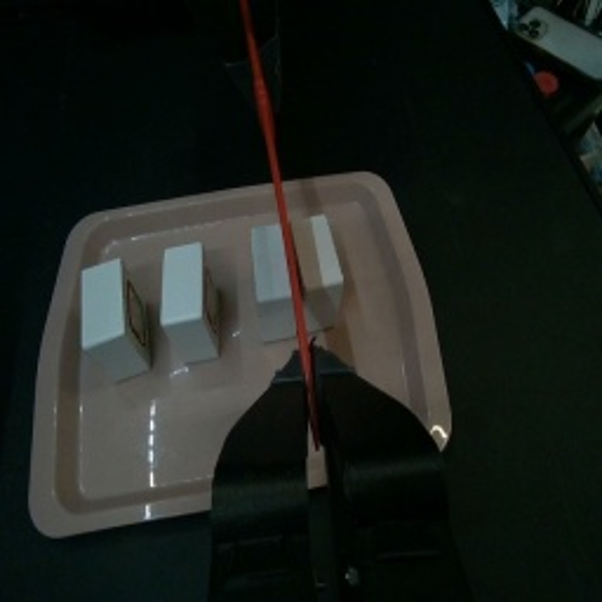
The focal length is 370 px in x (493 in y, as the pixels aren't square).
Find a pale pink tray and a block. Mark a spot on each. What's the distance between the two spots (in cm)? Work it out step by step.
Pale pink tray: at (104, 455), depth ≈ 18.5 cm
Block: at (116, 335), depth ≈ 17.6 cm
Gap across the image ≈ 4.7 cm
Depth gap = 18.5 − 17.6 = 0.9 cm
Distance = √(gap across the image² + depth gap²) = √(4.7² + 0.9²) = 4.8 cm
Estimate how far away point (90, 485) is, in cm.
18.0
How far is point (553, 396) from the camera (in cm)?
19.3
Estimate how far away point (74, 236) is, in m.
0.221
